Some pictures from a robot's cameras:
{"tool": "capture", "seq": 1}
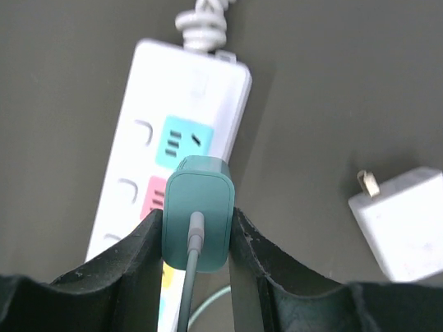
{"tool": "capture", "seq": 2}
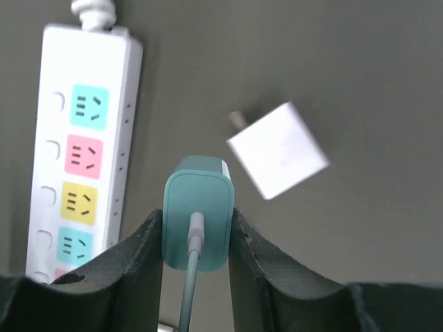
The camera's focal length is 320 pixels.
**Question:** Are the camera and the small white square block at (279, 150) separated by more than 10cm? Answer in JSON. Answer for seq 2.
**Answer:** {"answer": true}

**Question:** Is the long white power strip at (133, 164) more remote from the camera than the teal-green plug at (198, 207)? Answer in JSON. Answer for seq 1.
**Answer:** {"answer": true}

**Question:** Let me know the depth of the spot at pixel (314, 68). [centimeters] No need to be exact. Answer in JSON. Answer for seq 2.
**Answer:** {"answer_cm": 26}

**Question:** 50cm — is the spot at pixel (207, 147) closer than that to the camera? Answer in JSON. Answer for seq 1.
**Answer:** {"answer": true}

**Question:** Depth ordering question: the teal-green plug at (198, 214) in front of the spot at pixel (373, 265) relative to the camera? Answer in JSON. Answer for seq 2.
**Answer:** {"answer": true}

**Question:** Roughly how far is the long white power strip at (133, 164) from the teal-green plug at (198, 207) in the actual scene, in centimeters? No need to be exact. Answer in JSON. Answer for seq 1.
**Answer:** {"answer_cm": 10}

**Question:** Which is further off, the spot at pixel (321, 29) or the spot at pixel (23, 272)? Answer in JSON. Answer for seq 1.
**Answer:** {"answer": "spot at pixel (23, 272)"}

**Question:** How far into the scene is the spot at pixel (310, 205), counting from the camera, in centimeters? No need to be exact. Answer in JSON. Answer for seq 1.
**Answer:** {"answer_cm": 24}

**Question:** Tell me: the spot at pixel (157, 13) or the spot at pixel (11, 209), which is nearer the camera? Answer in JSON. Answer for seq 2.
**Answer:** {"answer": "spot at pixel (157, 13)"}

